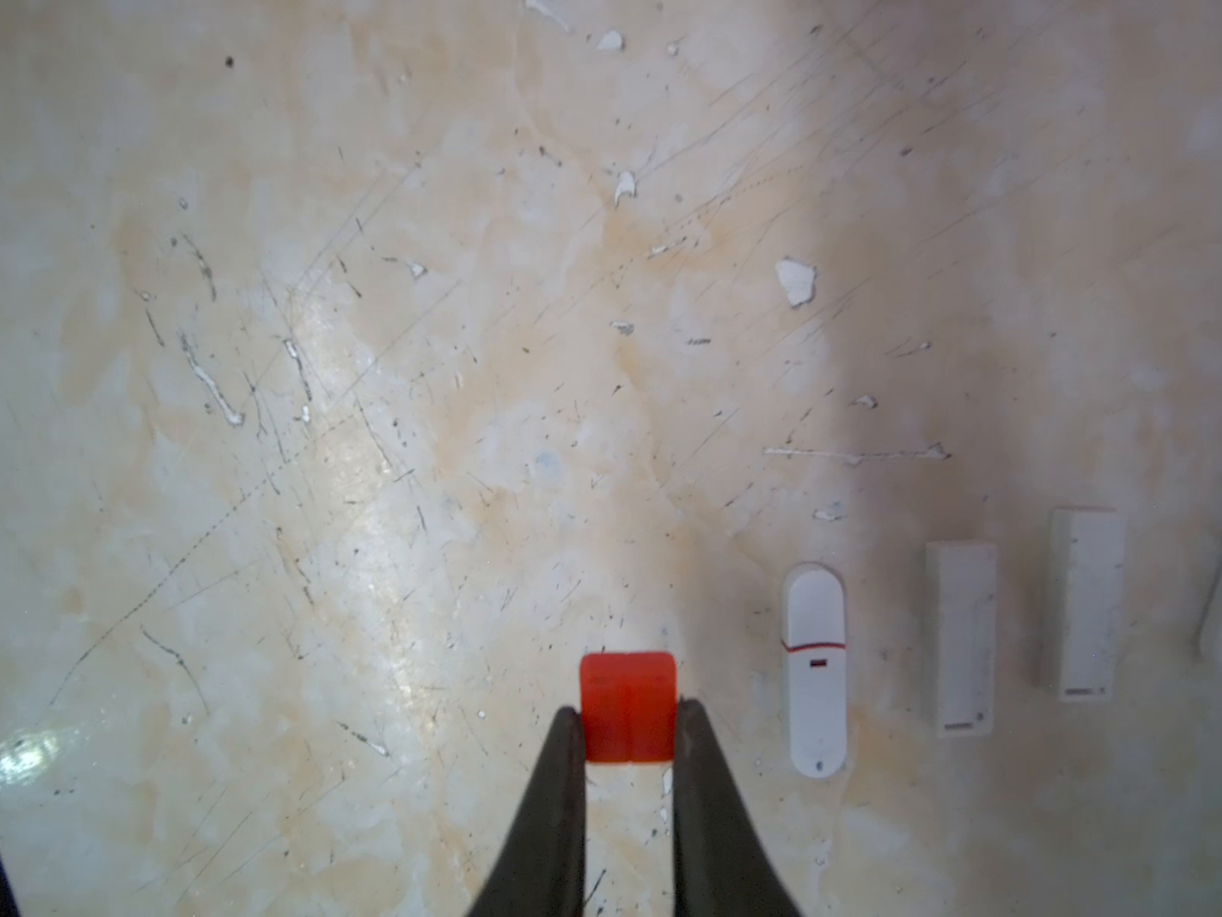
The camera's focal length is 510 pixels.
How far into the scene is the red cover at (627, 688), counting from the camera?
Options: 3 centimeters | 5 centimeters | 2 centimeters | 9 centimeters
9 centimeters
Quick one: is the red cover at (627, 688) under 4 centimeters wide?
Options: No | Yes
Yes
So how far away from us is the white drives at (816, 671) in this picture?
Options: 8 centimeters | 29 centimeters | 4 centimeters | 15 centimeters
15 centimeters
